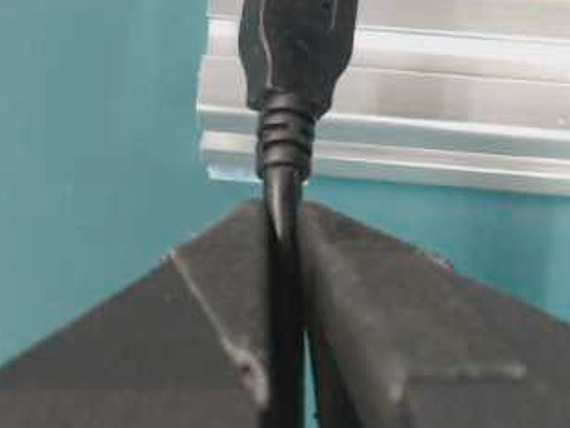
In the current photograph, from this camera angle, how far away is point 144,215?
239mm

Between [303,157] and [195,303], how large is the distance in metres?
0.06

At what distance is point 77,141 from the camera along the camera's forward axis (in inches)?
9.58

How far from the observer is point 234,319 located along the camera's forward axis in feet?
0.32

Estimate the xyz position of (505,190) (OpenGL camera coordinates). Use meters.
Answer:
(0.044, 0.005, -0.243)

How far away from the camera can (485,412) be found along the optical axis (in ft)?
0.26

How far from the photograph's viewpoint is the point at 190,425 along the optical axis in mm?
75

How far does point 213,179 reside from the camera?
0.24 metres

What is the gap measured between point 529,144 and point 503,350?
13.4 centimetres

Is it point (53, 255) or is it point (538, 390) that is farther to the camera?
point (53, 255)

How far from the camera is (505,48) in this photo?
22.2 cm

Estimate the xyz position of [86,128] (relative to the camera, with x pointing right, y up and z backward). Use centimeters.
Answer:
(-4.1, 1.8, -24.4)

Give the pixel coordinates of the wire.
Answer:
(295, 22)

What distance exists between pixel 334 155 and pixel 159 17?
0.05 meters

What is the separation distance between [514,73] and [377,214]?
0.04m

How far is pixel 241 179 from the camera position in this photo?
0.24 meters

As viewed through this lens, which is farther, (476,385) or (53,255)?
(53,255)
